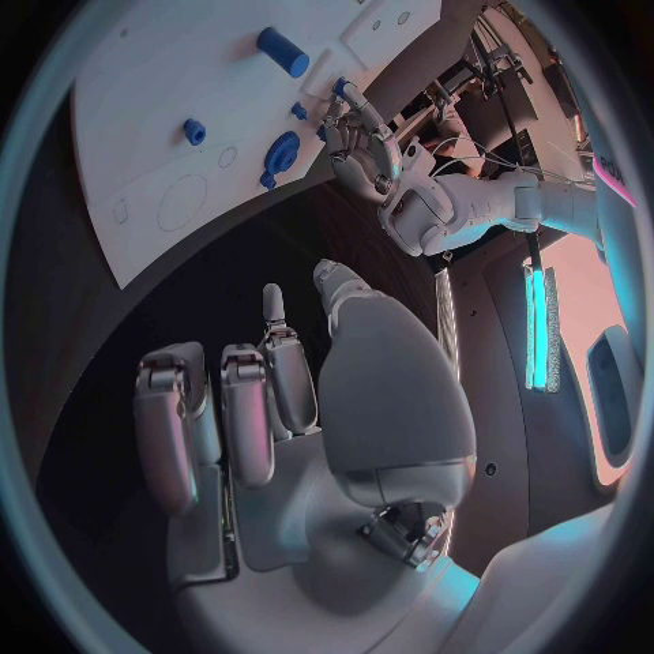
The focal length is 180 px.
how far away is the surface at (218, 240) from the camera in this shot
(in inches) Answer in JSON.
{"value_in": 12.6}

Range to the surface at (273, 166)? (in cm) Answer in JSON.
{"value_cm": 22.6}

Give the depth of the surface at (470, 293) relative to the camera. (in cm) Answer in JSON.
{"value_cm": 178.0}

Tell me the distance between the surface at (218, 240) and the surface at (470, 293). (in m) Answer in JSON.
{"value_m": 2.484}

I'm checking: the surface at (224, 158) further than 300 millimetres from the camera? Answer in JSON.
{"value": false}

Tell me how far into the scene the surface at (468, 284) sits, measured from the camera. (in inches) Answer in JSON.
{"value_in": 73.9}

